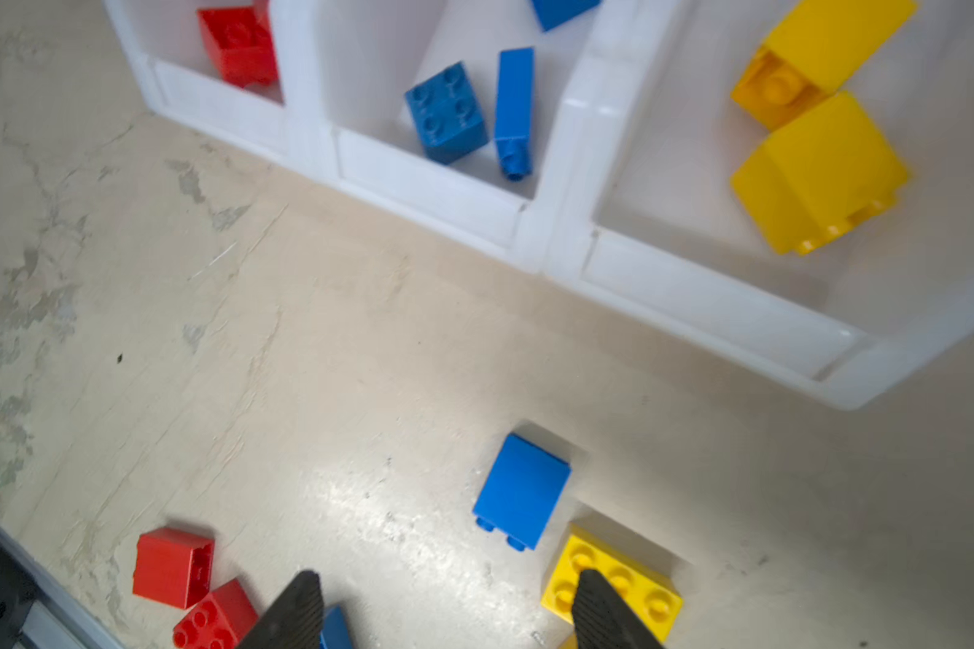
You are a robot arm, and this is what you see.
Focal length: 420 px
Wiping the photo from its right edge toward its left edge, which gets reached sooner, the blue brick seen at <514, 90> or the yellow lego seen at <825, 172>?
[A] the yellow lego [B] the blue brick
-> A
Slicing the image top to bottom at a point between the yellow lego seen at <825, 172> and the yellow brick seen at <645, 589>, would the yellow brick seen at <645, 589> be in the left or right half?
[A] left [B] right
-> A
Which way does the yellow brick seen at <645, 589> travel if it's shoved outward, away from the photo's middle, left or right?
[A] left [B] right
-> B
